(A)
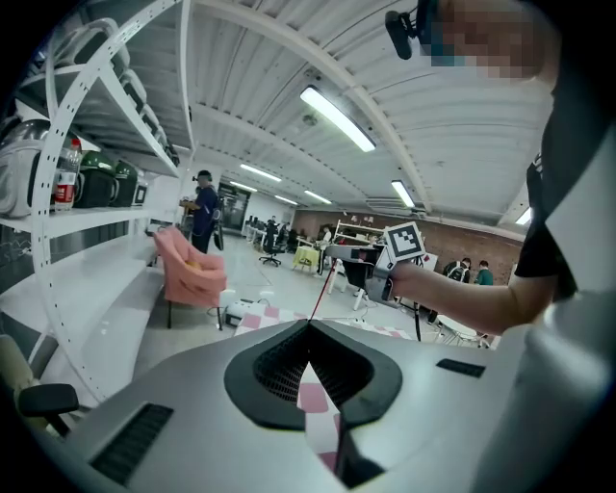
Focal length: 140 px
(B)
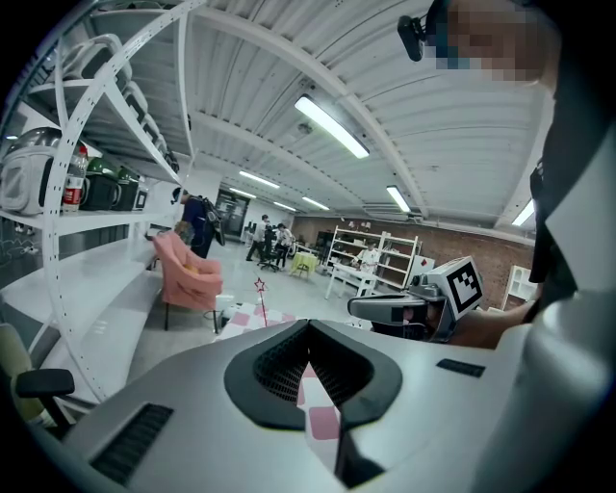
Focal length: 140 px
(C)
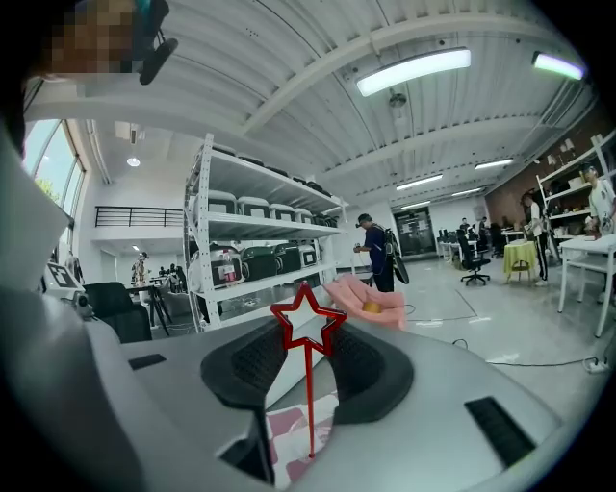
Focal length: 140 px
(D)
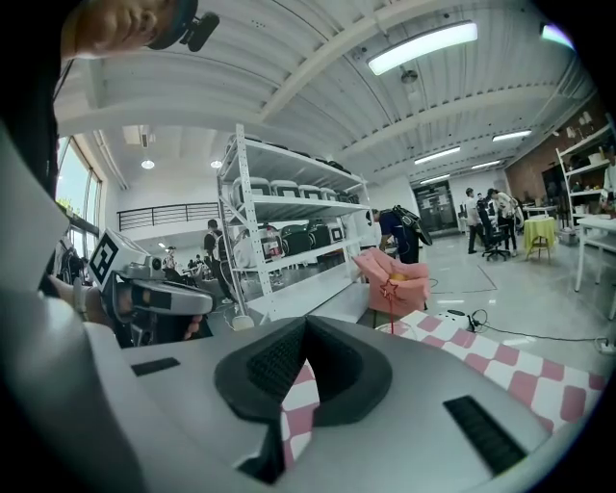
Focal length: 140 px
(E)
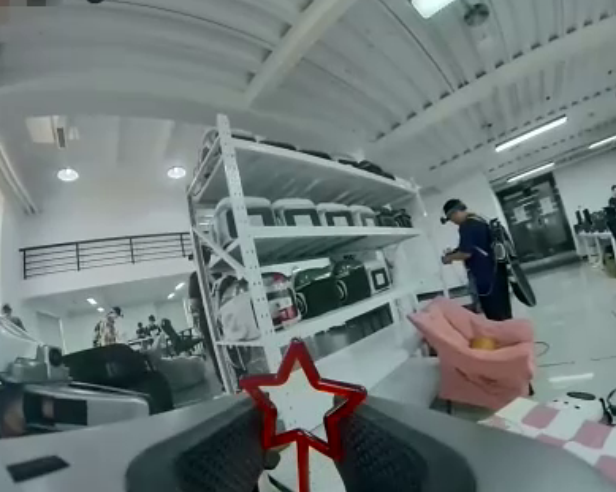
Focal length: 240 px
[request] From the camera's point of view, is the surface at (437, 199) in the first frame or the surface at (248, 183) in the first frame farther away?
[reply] surface at (248, 183) in the first frame
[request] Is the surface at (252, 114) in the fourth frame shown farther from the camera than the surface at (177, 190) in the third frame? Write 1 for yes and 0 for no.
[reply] 0
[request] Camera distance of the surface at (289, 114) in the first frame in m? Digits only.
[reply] 1.85
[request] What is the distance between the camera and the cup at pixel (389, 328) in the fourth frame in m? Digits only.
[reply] 0.42
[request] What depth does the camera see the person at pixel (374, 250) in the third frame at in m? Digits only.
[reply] 2.06
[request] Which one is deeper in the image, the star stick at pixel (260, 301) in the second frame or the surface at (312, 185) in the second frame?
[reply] surface at (312, 185) in the second frame
